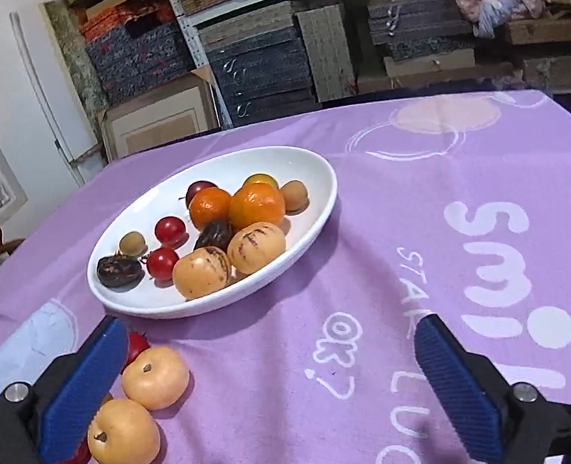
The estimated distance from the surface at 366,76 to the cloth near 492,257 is 1.212m.
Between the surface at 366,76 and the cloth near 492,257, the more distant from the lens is the surface at 366,76.
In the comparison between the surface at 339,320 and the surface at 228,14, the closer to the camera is the surface at 339,320.
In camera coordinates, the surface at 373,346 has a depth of 0.198m.
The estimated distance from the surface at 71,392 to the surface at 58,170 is 1.643m.
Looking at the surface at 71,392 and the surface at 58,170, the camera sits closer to the surface at 71,392.
